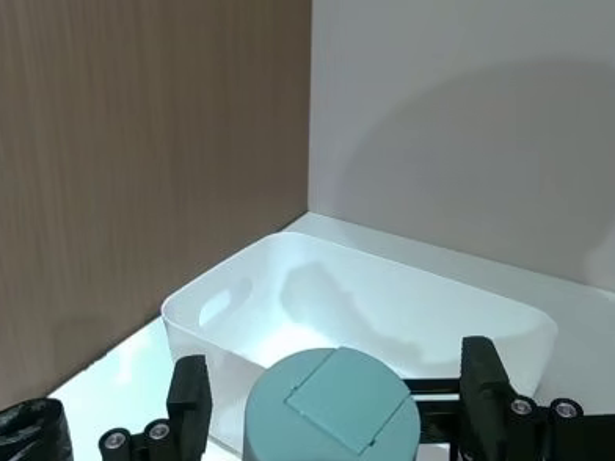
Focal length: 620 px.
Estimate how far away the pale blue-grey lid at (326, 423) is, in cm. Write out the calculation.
True size: about 4.6 cm
Opposite edges: (244, 433), (418, 414)
Size in pixels = sqrt((418 - 244)^2 + (433 - 414)^2) = 175 px
Distance = focal length * true size / size in pixels = 620 * 4.6 / 175 = 16.3 cm
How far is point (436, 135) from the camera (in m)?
0.816
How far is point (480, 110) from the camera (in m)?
0.775
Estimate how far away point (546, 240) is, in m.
0.783
